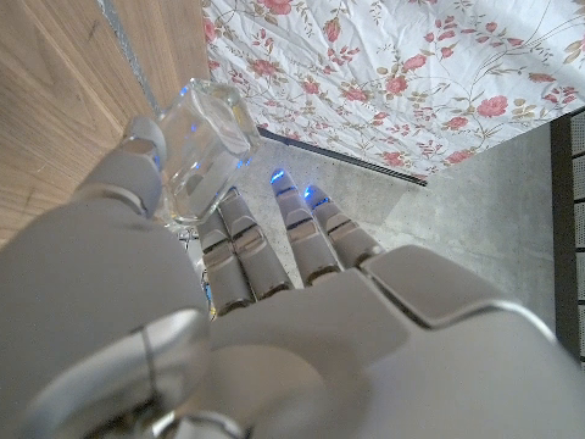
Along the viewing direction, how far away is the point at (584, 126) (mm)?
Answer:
1258
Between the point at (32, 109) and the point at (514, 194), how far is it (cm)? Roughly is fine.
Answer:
158
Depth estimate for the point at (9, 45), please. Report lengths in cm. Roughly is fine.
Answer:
17
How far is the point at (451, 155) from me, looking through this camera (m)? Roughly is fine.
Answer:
0.90
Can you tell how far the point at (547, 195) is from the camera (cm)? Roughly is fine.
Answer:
131
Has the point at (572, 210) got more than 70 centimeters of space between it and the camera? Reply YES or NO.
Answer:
YES
